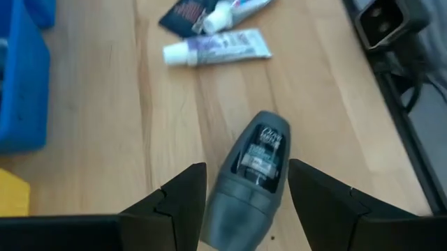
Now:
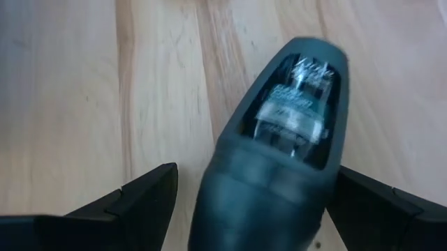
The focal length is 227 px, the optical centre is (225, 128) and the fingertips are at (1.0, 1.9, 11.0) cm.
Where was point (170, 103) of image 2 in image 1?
[177, 150]
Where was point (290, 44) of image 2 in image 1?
[258, 116]
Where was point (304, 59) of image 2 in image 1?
[267, 128]
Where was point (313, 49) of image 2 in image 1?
[271, 120]
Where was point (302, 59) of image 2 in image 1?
[266, 128]
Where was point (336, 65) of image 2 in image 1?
[283, 131]
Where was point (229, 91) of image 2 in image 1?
[216, 142]
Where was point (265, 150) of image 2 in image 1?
[245, 182]
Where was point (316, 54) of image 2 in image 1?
[273, 124]
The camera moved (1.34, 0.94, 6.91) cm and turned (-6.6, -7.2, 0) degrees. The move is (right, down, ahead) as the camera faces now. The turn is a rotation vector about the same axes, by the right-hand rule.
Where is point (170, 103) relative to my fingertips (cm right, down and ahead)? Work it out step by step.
Same point in image 1: (177, 150)
Lens distortion: small
Corrected for the turn = (177, 150) rotated by (6.6, 7.2, 0) degrees = (206, 124)
Shift in x = 206 - 170 = 36 px
Pixels from centre = 206 - 225 = -19 px
Depth = (focal length * move right - pixels from centre * move ahead) / shift = (227 * 1.34 - (-19) * 6.91) / 36 = (304.18 - (-131.29)) / 36 = 435.47 / 36 = 12.1 cm
Right of the camera = (x - centre x) * depth / focal length = (170 - 225) * 12.1 / 227 = -2.9 cm
Down from the camera = (y - centre y) * depth / focal length = (103 - 128) * 12.1 / 227 = -1.3 cm
From the fingertips = (right, down, depth) - fingertips = (-2.9, -1.3, 12.1) - (1.0, 1.9, 11.0) = (-3.9, -3.2, 1.1) cm
If I closed now, would that point be between the fingertips? no
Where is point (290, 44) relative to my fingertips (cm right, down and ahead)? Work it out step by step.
Same point in image 1: (258, 116)
Lens distortion: small
Corrected for the turn = (258, 116) rotated by (6.6, 7.2, 0) degrees = (289, 89)
Shift in y = 89 - 44 = 45 px
Pixels from centre = 89 - 128 = -39 px
Depth = (focal length * move down - pixels from centre * move ahead) / shift = (227 * 0.94 - (-39) * 6.91) / 45 = (213.38 - (-269.49)) / 45 = 482.87 / 45 = 10.7 cm
Right of the camera = (x - centre x) * depth / focal length = (290 - 225) * 10.7 / 227 = 3.1 cm
Down from the camera = (y - centre y) * depth / focal length = (44 - 128) * 10.7 / 227 = -4.0 cm
From the fingertips = (right, down, depth) - fingertips = (3.1, -4.0, 10.7) - (1.0, 1.9, 11.0) = (2.1, -5.9, -0.3) cm
If I closed now, would that point be between the fingertips? no
